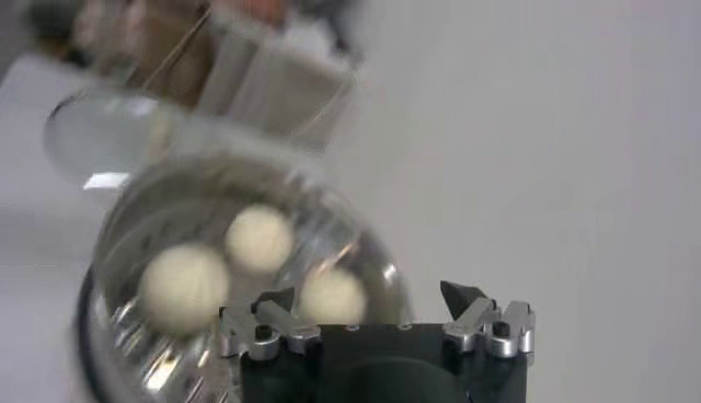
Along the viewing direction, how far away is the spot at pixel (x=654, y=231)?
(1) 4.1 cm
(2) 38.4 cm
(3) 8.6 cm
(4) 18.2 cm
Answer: (2) 38.4 cm
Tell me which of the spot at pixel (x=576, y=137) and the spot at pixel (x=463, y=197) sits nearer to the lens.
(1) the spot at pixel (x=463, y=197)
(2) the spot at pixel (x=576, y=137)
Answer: (2) the spot at pixel (x=576, y=137)
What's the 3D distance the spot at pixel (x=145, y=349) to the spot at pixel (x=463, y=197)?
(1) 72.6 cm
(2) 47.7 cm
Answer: (2) 47.7 cm
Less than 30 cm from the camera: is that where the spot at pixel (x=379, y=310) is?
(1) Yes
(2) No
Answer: (2) No
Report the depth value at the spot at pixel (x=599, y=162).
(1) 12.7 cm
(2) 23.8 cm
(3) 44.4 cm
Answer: (3) 44.4 cm
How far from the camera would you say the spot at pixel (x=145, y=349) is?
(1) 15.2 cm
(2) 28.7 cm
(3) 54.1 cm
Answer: (2) 28.7 cm
